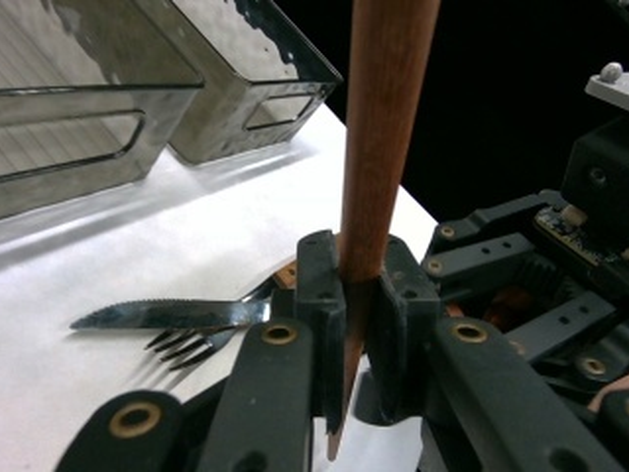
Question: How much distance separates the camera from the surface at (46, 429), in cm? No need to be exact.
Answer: The surface at (46, 429) sits about 16 cm away.

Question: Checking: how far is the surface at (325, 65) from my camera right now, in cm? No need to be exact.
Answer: It's roughly 38 cm from the lens.

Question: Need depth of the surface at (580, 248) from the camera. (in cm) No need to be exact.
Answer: Maybe 16 cm.

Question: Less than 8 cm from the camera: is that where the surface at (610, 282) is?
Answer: no

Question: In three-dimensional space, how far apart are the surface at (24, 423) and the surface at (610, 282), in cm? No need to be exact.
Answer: Close to 21 cm.

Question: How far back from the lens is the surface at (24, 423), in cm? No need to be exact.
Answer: Its depth is about 15 cm.

